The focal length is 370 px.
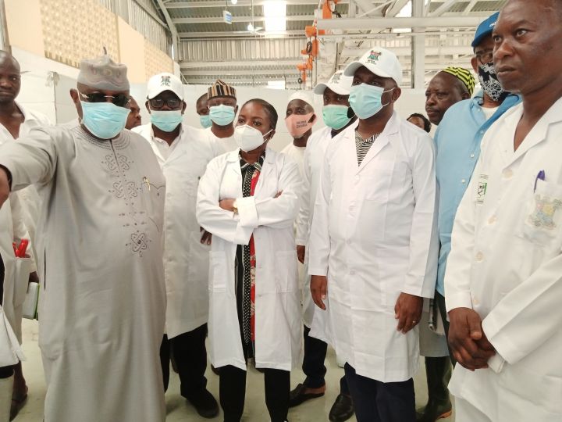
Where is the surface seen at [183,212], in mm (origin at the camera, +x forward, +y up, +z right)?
(2107, -11, -553)

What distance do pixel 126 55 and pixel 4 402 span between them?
6247 mm

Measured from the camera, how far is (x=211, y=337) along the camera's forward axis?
1.77 metres

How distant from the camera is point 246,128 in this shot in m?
1.81

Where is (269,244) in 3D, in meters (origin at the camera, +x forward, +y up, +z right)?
(1.74, -0.15, -0.05)

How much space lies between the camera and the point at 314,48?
203 inches

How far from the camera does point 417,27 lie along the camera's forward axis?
193 inches

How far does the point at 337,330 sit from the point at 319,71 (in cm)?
526

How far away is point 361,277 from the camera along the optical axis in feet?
4.96

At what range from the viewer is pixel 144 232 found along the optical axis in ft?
5.08

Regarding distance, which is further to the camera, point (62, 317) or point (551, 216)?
point (62, 317)

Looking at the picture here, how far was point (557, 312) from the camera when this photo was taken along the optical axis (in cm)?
85

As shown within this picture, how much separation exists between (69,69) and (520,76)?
18.0 ft

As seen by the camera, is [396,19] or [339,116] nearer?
[339,116]

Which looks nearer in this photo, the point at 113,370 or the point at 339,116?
the point at 113,370

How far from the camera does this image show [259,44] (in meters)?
9.65

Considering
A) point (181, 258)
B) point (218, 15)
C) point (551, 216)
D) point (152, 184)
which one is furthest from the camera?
point (218, 15)

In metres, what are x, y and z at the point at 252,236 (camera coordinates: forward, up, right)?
(1.74, -0.12, -0.13)

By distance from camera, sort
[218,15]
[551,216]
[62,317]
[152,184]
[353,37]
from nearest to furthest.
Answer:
[551,216] < [62,317] < [152,184] < [353,37] < [218,15]

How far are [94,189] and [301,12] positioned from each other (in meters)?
8.31

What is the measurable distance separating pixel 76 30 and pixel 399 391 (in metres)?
5.85

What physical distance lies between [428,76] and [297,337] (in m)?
10.8

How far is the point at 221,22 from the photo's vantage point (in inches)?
346
